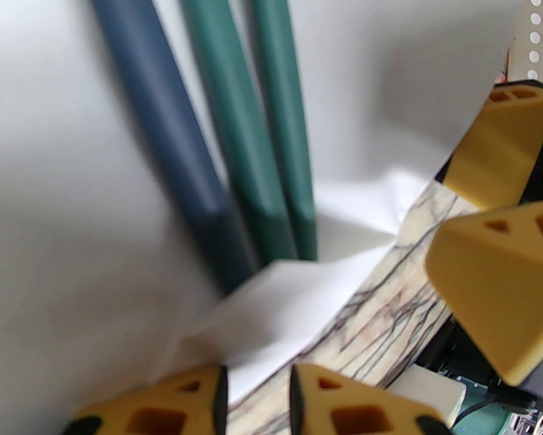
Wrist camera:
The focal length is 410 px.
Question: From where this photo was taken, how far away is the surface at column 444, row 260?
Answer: 8.4 centimeters.

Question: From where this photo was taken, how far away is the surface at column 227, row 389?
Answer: 9.0 centimeters.

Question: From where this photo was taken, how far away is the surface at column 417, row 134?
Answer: 12.0 centimeters.

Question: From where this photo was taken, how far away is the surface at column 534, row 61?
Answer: 23.3 centimeters.

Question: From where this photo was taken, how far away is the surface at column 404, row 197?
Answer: 13.1 centimeters.

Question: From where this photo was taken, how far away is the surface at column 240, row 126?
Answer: 6.8 centimeters.

